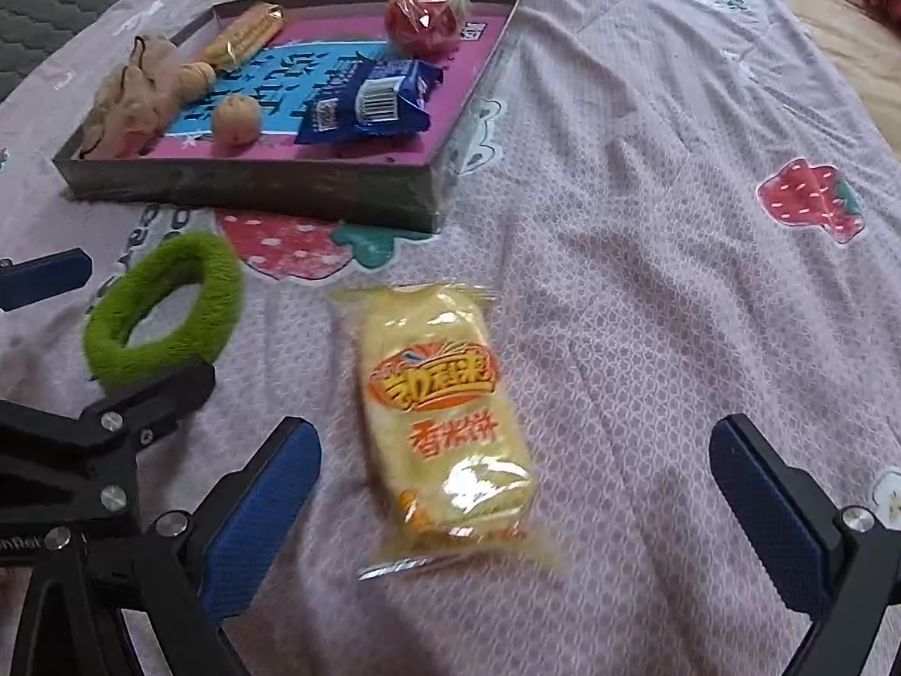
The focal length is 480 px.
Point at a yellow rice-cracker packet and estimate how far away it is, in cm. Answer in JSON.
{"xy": [447, 445], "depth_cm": 11.4}
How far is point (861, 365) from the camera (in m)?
0.15
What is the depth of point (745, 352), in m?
0.15
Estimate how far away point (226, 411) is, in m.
0.14
